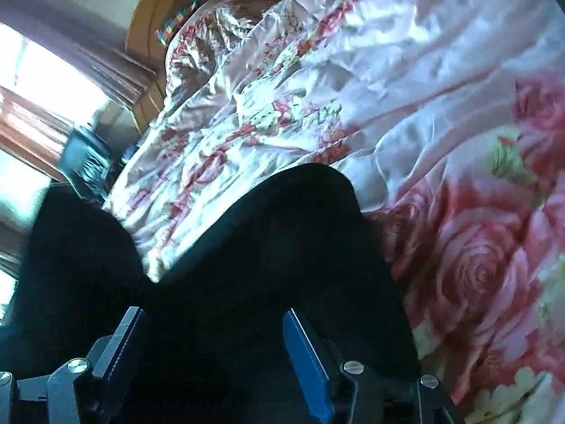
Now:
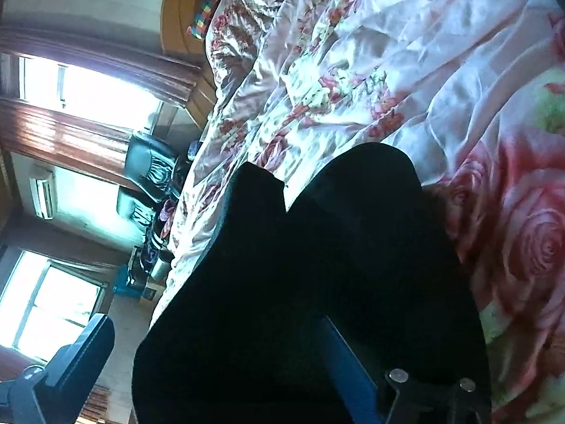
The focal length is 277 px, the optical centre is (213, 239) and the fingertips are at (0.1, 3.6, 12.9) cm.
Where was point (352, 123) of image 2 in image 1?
[297, 149]
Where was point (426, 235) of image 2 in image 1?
[365, 255]
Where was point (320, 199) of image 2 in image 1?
[256, 209]
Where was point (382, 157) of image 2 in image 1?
[324, 179]
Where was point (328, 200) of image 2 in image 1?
[264, 211]
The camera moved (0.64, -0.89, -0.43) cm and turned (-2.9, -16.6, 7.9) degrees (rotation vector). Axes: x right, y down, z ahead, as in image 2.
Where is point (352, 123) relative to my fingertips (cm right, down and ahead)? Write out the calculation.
Match in image 1: (297, 149)
Lens distortion: too large to triangulate
Depth ≈ 25.0 cm
Right of the camera ≈ 14.9 cm
Down from the camera ≈ -12.3 cm
Offset = (right, down, depth) - fingertips = (14.9, -12.3, 25.0) - (0.1, 3.6, 12.9) = (14.8, -15.9, 12.1) cm
Would the fingertips close on that exact spot? no
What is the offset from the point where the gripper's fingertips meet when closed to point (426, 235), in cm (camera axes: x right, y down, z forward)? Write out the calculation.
Match in image 1: (365, 255)
Lens distortion: too large to triangulate
Depth ≈ 11.4 cm
Right of the camera ≈ 11.3 cm
Down from the camera ≈ -0.2 cm
Offset = (right, down, depth) - fingertips = (11.3, -0.2, 11.4) - (0.1, 3.6, 12.9) = (11.2, -3.8, -1.5) cm
Would the fingertips close on that exact spot? no
